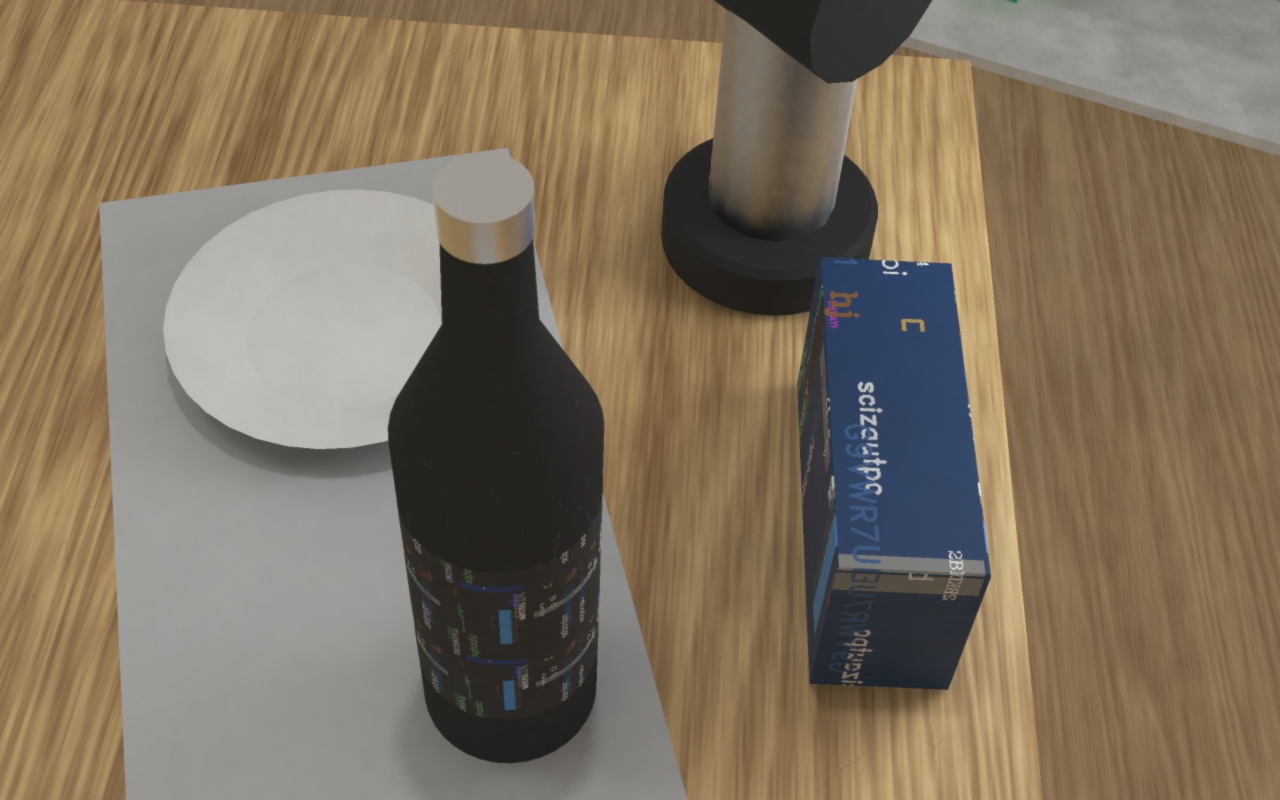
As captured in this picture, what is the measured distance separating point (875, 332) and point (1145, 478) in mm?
946

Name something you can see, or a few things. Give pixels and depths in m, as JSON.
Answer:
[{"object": "plate", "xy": [308, 316], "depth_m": 0.835}]

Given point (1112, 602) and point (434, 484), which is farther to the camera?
point (1112, 602)

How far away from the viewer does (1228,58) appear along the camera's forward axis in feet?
6.443

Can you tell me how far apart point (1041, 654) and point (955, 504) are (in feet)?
2.752

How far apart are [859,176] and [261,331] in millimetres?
329

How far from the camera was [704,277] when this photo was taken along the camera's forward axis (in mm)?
844

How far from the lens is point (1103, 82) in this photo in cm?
192.7

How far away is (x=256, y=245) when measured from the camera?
33.46 inches

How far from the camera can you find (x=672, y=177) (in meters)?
0.868

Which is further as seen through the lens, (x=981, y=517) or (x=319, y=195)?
(x=319, y=195)

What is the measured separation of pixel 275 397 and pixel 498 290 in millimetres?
340

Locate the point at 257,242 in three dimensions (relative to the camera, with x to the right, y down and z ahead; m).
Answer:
(-0.203, -0.083, 0.851)

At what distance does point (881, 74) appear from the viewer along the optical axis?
981 millimetres

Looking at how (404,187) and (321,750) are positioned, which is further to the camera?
(404,187)

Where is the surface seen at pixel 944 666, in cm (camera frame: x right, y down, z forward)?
(13.3, 11.6, 70.0)

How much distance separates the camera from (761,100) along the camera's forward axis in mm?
770

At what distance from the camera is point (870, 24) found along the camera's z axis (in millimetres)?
724
